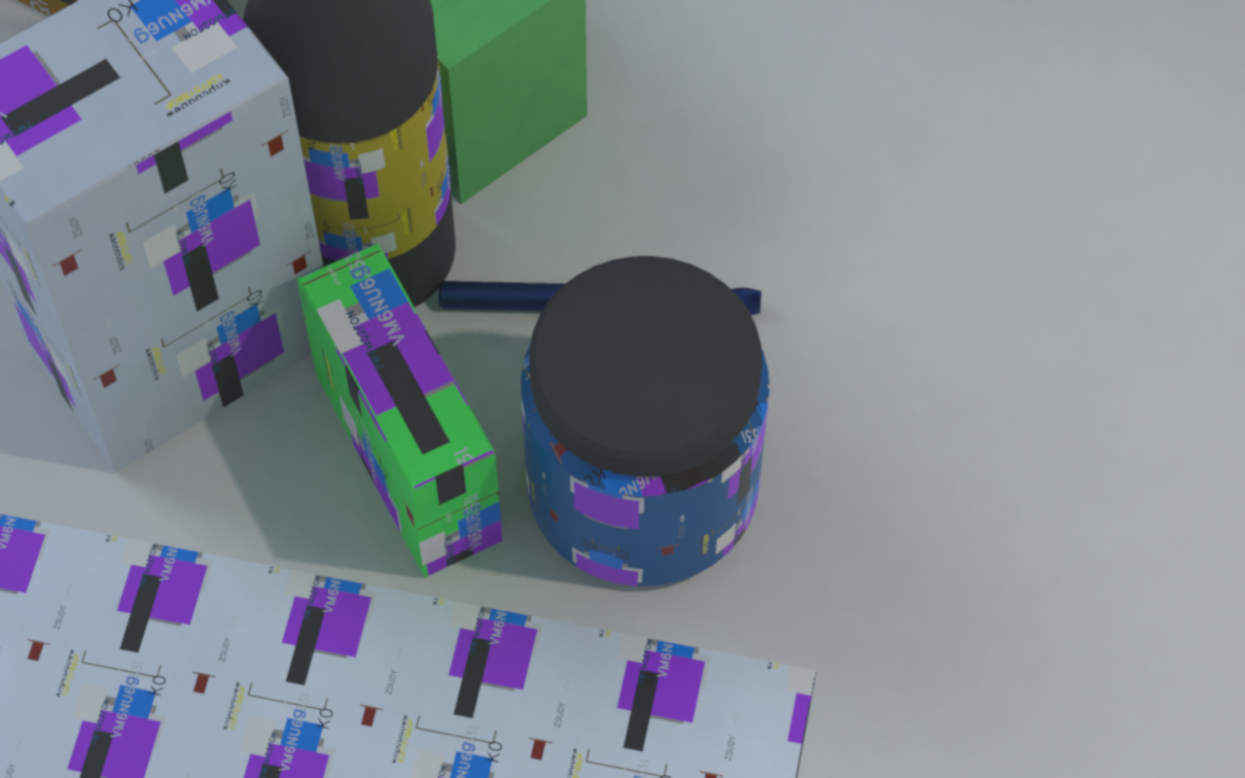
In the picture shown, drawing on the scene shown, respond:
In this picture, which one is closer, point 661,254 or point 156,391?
point 156,391

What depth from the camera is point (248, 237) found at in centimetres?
88.4

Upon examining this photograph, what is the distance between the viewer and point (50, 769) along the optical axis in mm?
901

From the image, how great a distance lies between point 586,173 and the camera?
39.60 inches

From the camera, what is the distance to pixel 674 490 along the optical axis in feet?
2.830

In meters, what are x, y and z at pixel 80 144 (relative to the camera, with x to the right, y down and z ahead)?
(-0.159, -0.072, 0.816)

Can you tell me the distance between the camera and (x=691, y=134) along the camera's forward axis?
1.014 m

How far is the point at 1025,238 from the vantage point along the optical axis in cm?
99.4

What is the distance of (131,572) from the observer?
933 mm

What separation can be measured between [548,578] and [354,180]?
0.149 meters

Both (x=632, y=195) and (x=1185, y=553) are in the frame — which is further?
(x=632, y=195)

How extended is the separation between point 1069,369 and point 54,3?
1.291ft

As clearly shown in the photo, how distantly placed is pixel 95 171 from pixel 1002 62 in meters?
0.370

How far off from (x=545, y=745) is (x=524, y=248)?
7.39 inches

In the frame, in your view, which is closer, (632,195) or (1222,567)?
(1222,567)

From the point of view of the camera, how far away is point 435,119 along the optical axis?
35.45 inches

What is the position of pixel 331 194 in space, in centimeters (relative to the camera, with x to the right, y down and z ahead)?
(-9.5, -6.3, 90.3)

